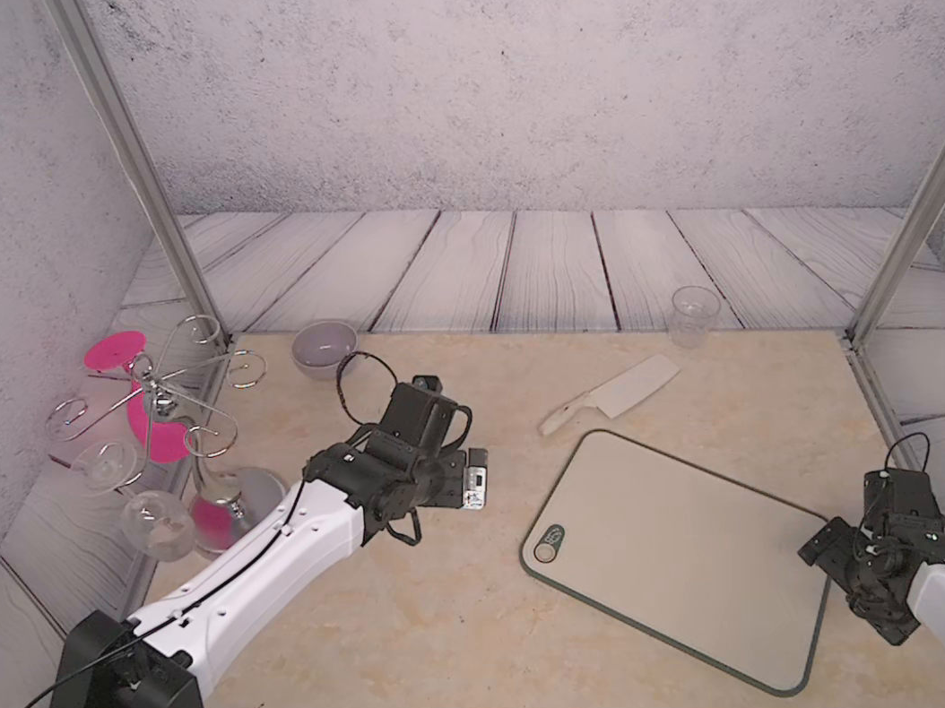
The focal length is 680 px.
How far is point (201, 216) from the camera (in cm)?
108.7
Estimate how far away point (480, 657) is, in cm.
86.8
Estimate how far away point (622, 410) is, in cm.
112.3
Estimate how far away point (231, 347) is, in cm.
125.1
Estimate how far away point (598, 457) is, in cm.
105.6
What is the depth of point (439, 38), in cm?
89.0
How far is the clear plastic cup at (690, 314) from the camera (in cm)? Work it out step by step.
Opposite edges: (679, 344), (702, 283)
Physical size ≈ 11.4 cm
Apparent size = √((702 - 679)² + (344 - 283)²) = 65 px
Depth = focal length × physical size / apparent size = 680 × 11.4 / 65 = 119.3 cm
